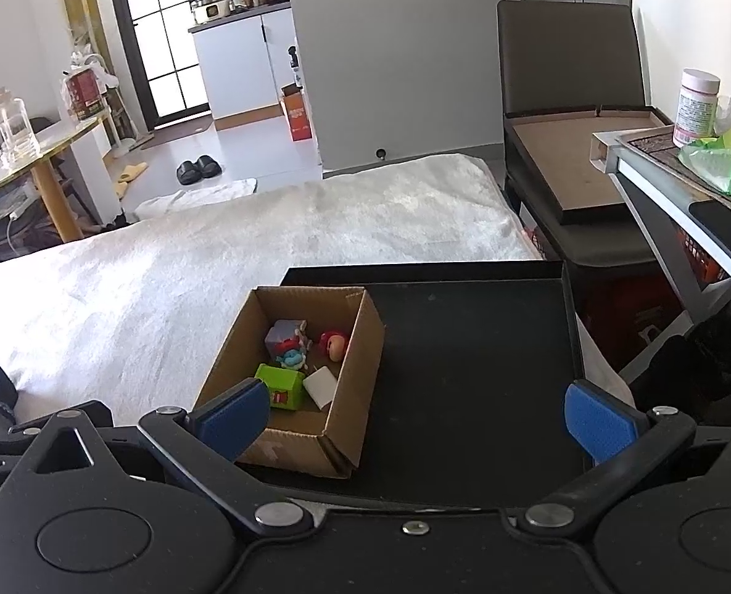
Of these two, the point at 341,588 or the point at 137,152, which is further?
the point at 137,152

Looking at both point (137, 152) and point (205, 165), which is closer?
point (205, 165)

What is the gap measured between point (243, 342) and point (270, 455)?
14.8 cm

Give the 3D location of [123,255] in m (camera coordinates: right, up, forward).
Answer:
(-0.532, 0.083, 0.904)

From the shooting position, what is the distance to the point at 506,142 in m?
0.97

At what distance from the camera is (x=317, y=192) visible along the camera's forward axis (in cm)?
95.0

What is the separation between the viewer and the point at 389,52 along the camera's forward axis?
1.60 meters

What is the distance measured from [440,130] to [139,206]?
1.55m

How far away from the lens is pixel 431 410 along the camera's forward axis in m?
0.50

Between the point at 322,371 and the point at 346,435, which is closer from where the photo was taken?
the point at 346,435

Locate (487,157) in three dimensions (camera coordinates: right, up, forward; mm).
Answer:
(515, 598, 1855)

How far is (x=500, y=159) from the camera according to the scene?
181.3 cm

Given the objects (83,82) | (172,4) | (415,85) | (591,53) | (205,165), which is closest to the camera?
(591,53)

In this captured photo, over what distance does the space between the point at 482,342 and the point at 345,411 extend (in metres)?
0.21

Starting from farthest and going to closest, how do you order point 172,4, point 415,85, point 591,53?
1. point 172,4
2. point 415,85
3. point 591,53

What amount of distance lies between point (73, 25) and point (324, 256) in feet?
10.57

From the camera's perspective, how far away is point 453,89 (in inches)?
67.40

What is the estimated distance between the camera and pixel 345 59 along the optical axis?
1613 millimetres

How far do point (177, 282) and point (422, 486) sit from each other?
575 millimetres

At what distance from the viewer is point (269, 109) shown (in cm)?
276.4

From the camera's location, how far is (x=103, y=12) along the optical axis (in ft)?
8.21

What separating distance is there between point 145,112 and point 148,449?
145.07 inches

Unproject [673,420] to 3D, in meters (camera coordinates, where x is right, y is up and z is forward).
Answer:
(0.061, -0.026, 0.075)
